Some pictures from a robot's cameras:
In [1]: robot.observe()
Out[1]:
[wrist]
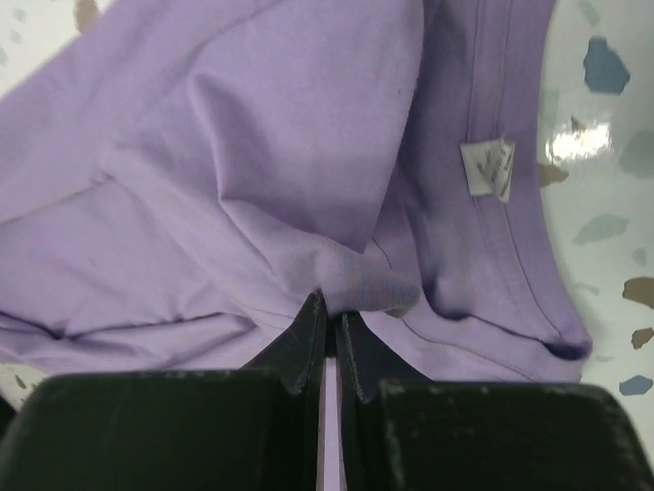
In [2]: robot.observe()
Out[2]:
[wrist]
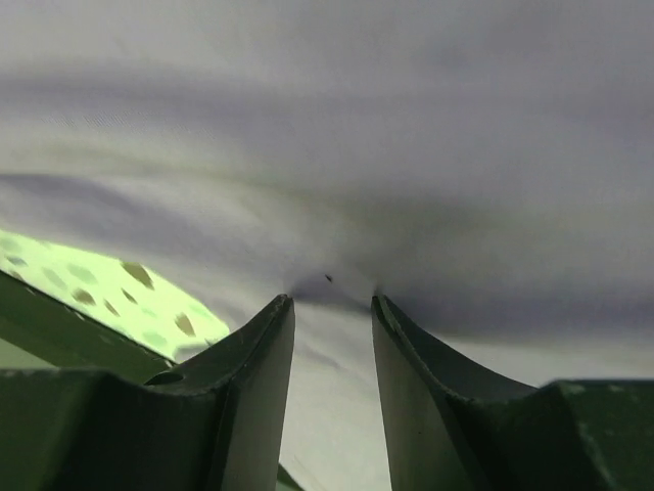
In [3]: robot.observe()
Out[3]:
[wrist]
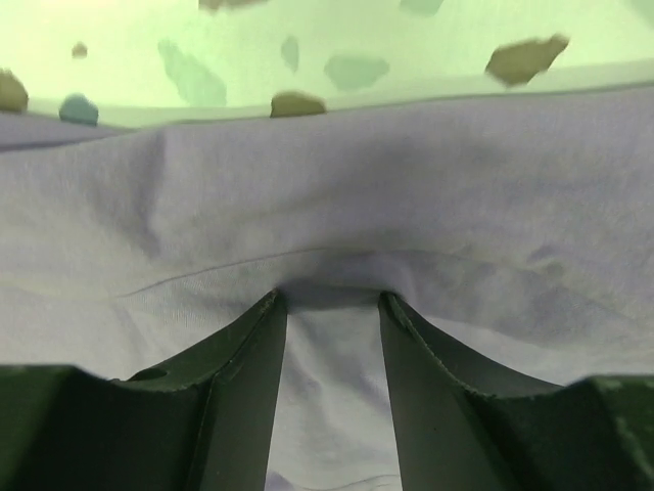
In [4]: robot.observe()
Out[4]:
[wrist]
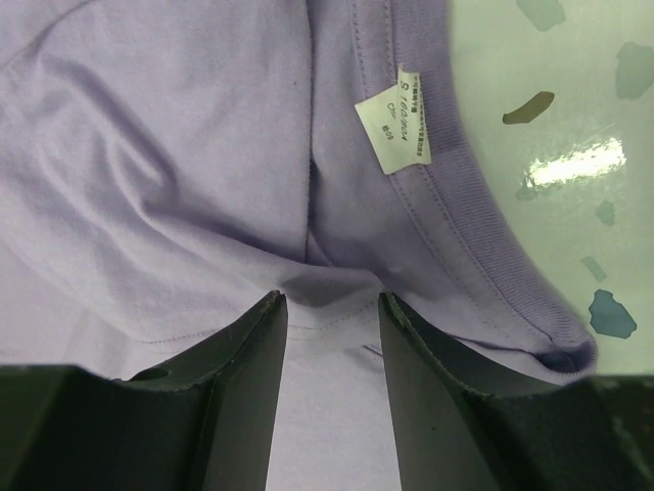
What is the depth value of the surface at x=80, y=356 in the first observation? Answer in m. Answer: The camera is 0.347 m from the surface at x=80, y=356 in the first observation.
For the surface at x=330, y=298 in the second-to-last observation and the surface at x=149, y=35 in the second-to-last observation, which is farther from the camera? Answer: The surface at x=330, y=298 in the second-to-last observation is more distant.
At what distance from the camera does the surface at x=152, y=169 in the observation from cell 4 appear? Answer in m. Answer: Close to 0.154 m.
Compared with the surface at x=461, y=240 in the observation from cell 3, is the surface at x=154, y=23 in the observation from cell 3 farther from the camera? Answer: no
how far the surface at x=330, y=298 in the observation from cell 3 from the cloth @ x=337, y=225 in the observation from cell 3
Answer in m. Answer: Estimated: 0.031 m.
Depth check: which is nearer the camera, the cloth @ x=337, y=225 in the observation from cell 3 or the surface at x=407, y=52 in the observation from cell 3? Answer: I'd say the surface at x=407, y=52 in the observation from cell 3.
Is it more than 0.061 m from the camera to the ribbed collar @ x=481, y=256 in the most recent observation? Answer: yes
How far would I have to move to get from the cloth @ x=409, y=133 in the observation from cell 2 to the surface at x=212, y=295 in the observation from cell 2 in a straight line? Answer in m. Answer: Looks like 0.127 m.
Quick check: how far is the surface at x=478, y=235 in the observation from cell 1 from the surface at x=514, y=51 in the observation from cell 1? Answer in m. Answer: 0.078 m or so.
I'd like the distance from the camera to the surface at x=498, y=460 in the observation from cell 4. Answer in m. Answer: 0.052 m or so.
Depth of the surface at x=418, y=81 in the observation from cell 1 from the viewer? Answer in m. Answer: 0.164 m or so.
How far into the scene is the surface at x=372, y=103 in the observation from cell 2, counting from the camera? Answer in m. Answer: That's 0.103 m.
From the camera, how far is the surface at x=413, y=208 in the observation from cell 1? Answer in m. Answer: Roughly 0.190 m.
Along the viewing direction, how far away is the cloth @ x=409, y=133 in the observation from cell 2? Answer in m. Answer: It's roughly 0.104 m from the lens.
